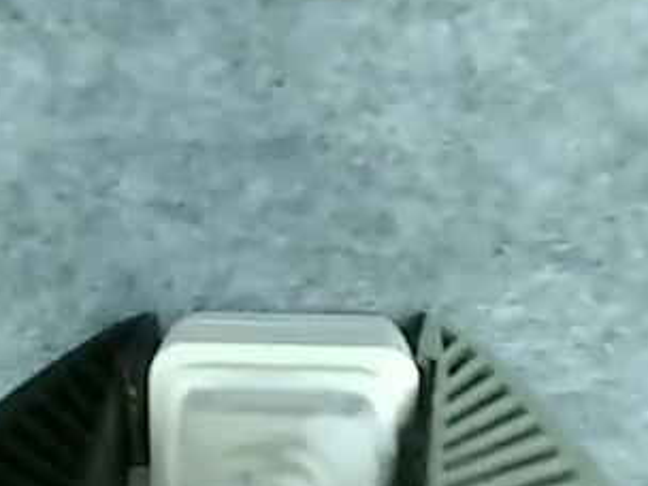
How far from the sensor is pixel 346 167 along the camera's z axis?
0.353ft

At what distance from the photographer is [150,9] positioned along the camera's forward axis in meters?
0.095

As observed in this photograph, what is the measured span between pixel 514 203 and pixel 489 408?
23mm

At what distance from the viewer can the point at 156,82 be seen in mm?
100

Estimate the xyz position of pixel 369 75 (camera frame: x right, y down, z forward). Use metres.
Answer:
(0.005, -0.018, 0.101)

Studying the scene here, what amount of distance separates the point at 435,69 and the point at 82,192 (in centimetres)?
4.1

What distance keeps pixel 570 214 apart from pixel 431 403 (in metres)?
0.027

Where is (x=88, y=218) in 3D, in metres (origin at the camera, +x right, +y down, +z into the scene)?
(-0.027, -0.003, 0.110)

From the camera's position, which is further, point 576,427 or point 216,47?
point 576,427

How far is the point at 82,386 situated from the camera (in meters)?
0.110

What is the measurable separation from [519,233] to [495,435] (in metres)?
0.024

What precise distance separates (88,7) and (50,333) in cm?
4.5

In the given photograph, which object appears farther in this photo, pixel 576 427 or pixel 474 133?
pixel 576 427

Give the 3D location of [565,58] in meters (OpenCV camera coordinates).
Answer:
(0.025, -0.019, 0.101)

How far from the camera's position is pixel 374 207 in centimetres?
11.1

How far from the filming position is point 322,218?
0.112 metres

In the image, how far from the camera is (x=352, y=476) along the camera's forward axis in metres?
0.108

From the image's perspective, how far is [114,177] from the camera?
0.350ft

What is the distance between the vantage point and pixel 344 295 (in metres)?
0.118

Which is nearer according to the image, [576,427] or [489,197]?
[489,197]

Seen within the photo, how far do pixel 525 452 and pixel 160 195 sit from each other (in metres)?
0.048
